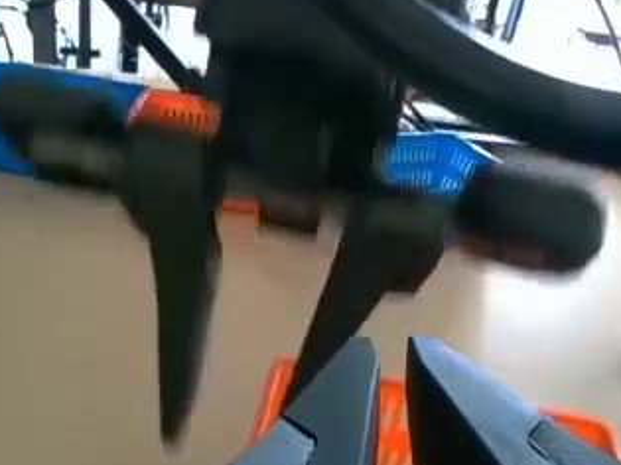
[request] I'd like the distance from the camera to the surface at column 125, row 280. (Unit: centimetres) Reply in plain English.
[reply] The surface at column 125, row 280 lies at roughly 42.0 cm from the camera.
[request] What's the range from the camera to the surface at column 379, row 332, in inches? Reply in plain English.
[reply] The distance between the lens and the surface at column 379, row 332 is 16.1 in.
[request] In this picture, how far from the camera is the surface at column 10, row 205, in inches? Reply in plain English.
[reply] In camera coordinates, the surface at column 10, row 205 has a depth of 18.9 in.
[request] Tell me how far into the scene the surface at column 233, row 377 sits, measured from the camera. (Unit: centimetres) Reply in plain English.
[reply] The estimated depth of the surface at column 233, row 377 from the camera is 35.4 cm.
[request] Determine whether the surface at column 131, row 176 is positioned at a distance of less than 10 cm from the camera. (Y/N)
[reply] N
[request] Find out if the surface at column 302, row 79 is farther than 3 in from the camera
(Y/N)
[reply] Y
